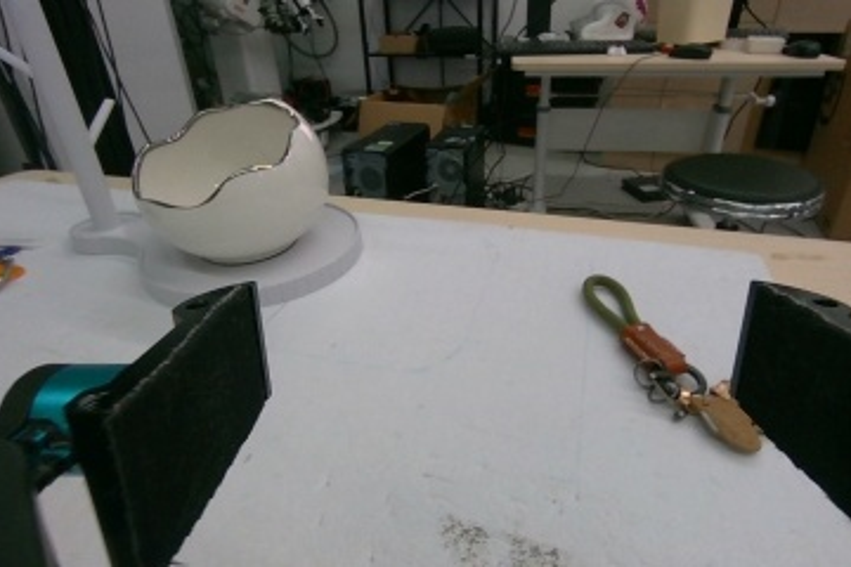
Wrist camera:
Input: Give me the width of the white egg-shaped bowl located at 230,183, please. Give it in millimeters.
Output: 124
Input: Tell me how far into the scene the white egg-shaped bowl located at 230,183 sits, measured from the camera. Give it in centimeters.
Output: 31.8
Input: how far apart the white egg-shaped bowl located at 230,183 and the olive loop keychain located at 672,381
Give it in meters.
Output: 0.280
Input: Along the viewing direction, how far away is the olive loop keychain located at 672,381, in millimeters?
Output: 264
